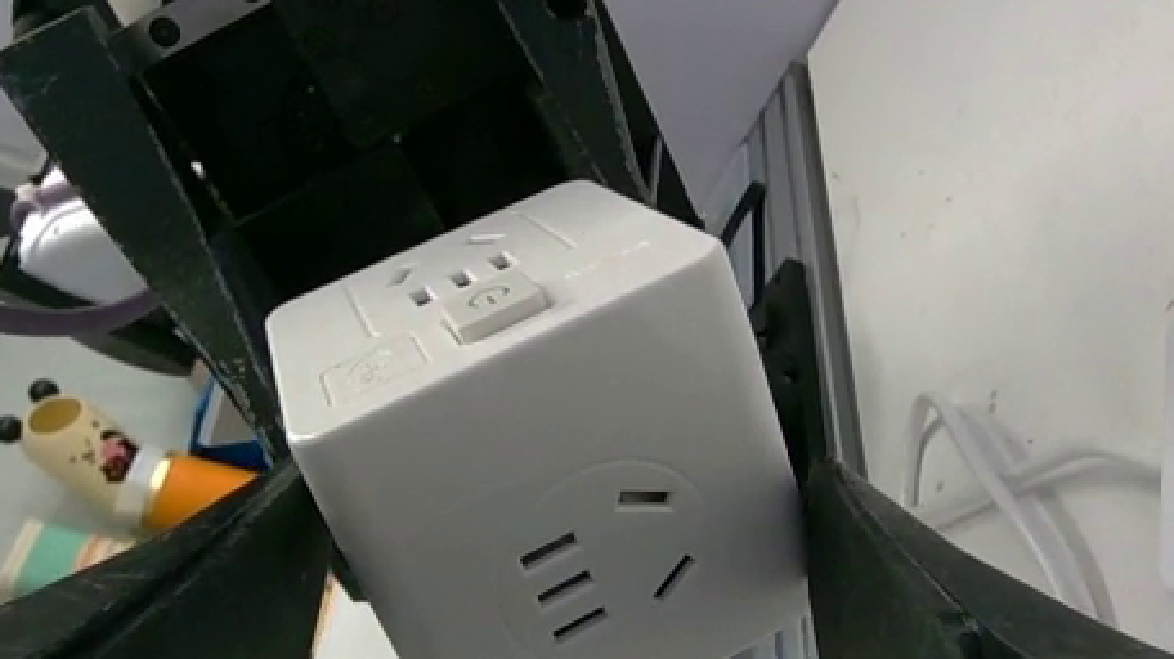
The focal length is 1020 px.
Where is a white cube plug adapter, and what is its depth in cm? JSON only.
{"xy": [534, 428], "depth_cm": 12.4}
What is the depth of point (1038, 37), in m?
0.43
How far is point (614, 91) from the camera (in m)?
0.19
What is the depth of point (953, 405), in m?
0.40
